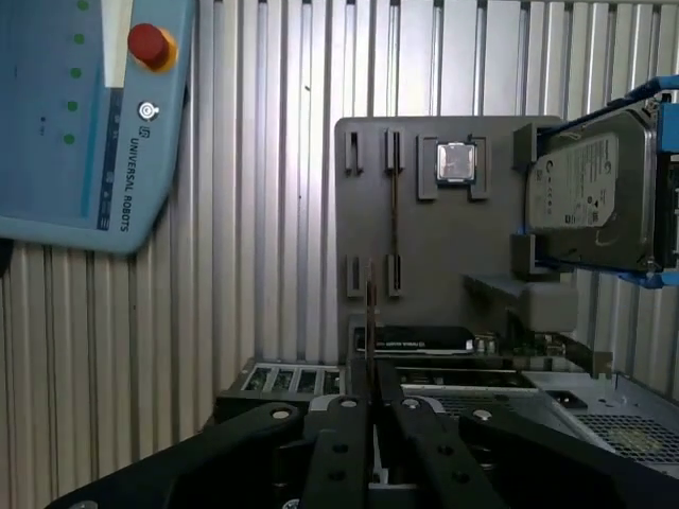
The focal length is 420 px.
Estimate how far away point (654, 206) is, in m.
0.236
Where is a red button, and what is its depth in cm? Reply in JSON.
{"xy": [146, 42], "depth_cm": 32.6}
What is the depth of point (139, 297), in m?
0.393
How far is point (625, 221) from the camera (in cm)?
25.5
